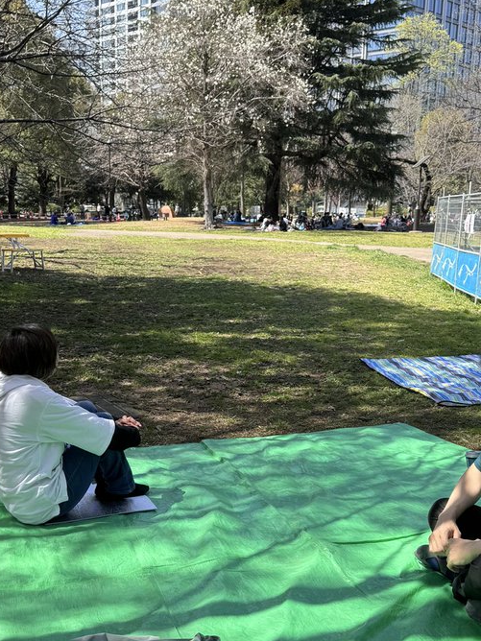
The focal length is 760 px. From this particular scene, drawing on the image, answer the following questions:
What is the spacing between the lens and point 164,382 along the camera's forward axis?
7.30 meters

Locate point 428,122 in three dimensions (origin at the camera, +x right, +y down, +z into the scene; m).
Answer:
(12.74, -13.26, 52.79)

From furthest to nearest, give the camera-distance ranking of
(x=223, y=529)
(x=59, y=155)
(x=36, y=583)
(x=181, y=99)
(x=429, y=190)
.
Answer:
1. (x=429, y=190)
2. (x=181, y=99)
3. (x=59, y=155)
4. (x=223, y=529)
5. (x=36, y=583)

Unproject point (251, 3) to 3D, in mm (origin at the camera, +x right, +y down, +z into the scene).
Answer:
(504, -14427, 36580)

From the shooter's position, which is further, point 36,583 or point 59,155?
point 59,155

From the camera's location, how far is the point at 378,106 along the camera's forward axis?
3801cm

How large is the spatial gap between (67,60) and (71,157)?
514 centimetres

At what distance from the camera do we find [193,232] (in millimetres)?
35308

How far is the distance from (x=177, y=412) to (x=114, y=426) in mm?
2608

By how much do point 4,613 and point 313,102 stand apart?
1375 inches

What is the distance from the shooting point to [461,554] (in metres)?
2.76

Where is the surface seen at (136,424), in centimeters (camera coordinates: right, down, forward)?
(-53, 53, 384)

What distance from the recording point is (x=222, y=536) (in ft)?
12.2

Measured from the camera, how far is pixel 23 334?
12.0 ft

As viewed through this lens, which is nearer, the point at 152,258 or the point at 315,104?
the point at 152,258

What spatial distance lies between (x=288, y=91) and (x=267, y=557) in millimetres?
32586

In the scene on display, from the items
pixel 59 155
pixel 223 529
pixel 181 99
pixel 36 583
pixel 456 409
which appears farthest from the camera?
pixel 181 99

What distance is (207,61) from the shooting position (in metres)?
33.7

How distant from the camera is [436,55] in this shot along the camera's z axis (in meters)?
56.8

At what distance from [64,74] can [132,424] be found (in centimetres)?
867

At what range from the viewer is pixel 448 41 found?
5962 centimetres

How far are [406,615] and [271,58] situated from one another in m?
33.8

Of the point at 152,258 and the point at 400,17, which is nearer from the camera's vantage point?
the point at 152,258
